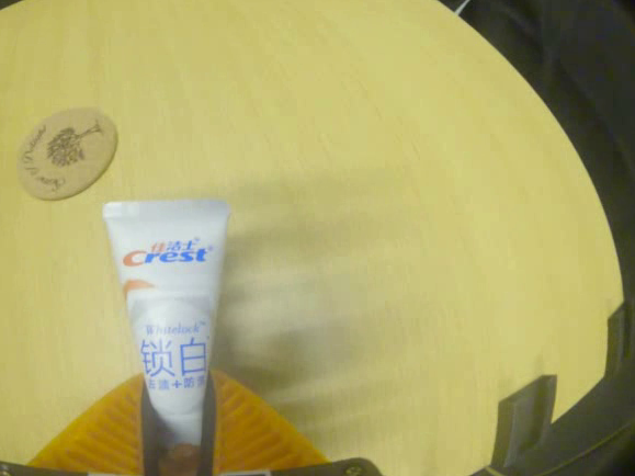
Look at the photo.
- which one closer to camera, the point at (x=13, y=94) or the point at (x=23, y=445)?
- The point at (x=23, y=445).
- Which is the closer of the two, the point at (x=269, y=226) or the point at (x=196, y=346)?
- The point at (x=196, y=346).
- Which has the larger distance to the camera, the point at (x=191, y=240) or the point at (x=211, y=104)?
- The point at (x=211, y=104).
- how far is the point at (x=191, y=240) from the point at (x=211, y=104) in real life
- 8.4 in.
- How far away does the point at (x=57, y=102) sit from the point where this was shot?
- 9.7 in.
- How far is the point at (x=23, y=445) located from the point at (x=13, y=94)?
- 15.7 in.
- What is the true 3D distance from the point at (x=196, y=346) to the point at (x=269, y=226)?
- 5.5 in.
